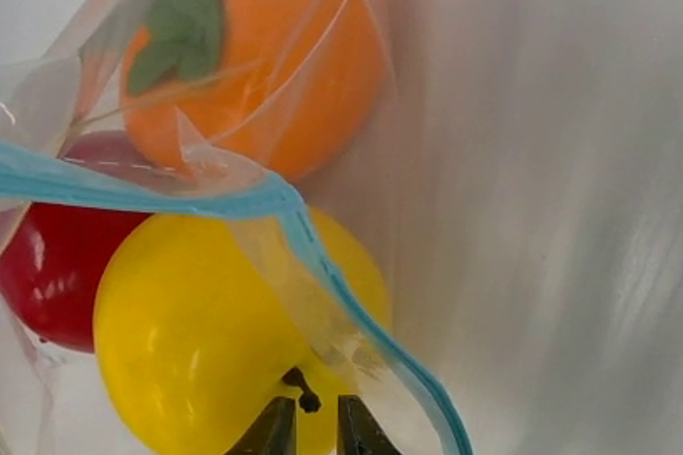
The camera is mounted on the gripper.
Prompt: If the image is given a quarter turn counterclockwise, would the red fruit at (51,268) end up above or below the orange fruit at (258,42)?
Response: below

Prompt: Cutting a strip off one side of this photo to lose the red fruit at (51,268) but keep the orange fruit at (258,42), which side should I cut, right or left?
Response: left

